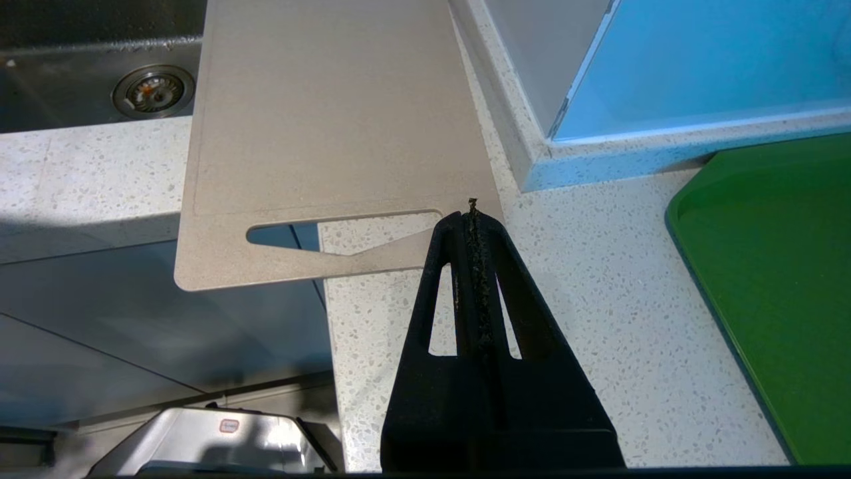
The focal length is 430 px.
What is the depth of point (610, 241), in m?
0.324
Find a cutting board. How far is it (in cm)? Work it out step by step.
Position in the image: (333, 114)
Edge pixels: (189, 145), (485, 145)
Size in pixels = 485 - 189 = 296 px
Real size ≈ 23.5 cm
Depth = focal length × real size / size in pixels = 430 × 23.5 / 296 = 34.1 cm
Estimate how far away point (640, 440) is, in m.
0.255
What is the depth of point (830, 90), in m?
0.323
